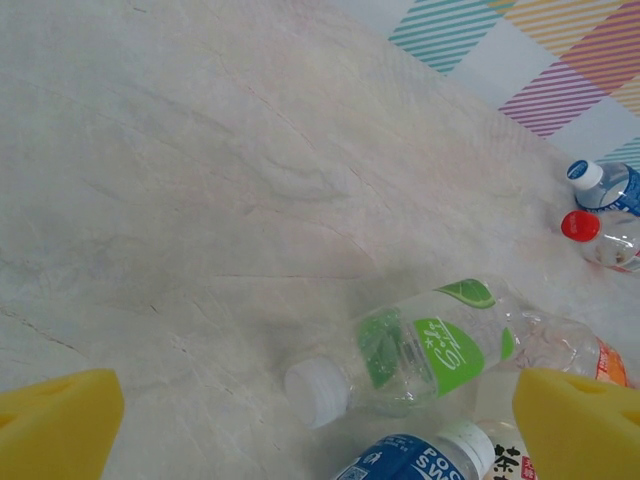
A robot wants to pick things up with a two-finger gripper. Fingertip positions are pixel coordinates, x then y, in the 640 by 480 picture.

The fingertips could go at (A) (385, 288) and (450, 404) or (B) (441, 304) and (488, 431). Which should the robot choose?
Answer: A

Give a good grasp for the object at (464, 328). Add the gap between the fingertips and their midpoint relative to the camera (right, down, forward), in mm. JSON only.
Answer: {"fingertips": [[387, 289], [440, 409]], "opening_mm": 77, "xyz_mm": [60, 65, 241]}

